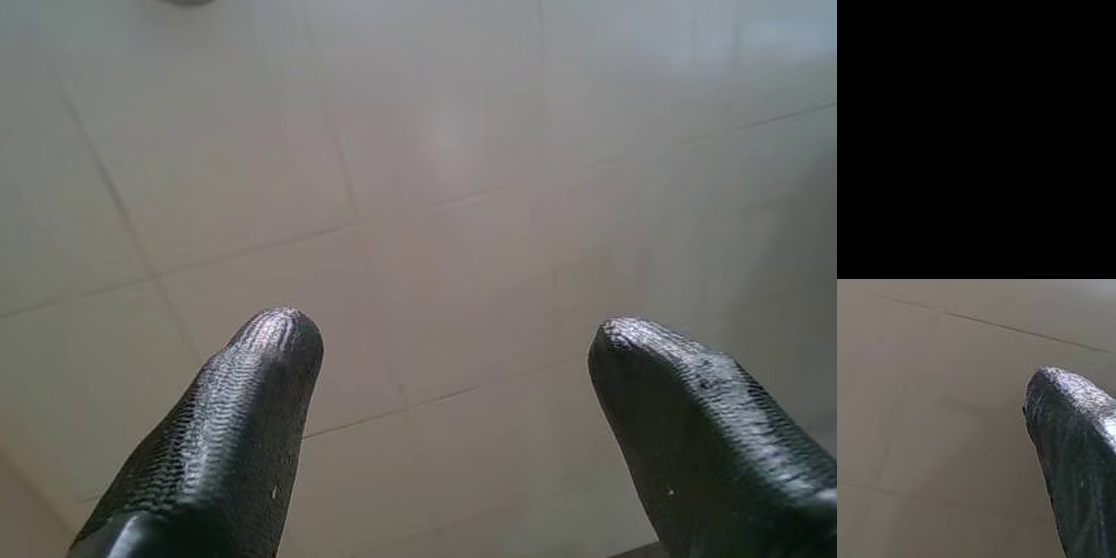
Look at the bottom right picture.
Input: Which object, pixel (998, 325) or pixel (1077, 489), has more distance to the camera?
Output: Pixel (998, 325)
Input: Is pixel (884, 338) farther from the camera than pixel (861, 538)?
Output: No
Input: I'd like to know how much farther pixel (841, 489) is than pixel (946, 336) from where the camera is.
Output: Approx. 4.1 inches
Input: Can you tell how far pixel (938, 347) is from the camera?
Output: Approx. 18.4 inches
